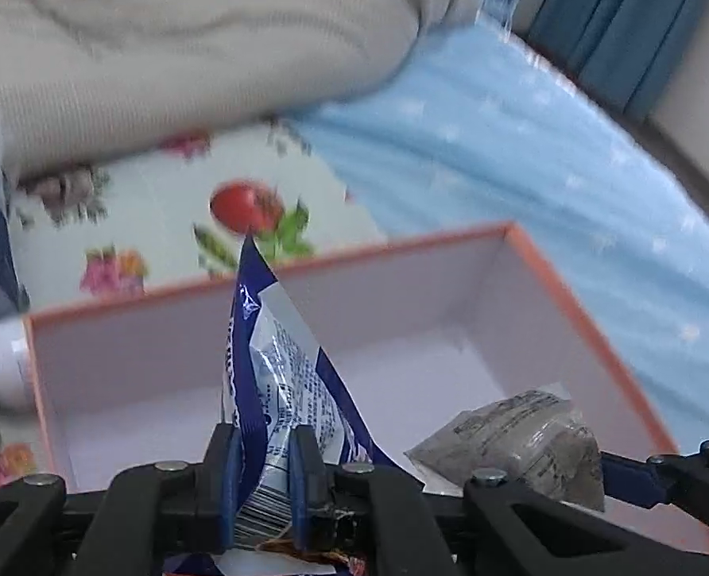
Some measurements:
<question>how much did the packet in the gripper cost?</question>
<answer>can't tell from the photo</answer>
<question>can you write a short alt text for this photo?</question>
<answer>a robot gripper holds a blue and white packet over an open box with an orange-pink rim.</answer>
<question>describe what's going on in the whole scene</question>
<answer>a dark gripper is holding a blue and white packet at an open box with a pale inside and an orange-pink rim. a crinkled greyish translucent packet is nearby on the right. behind the box there's a surface with a fruit and flower print, some light blue fabric, and something covered in beige ribbed cloth.</answer>
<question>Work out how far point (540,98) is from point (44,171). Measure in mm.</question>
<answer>685</answer>
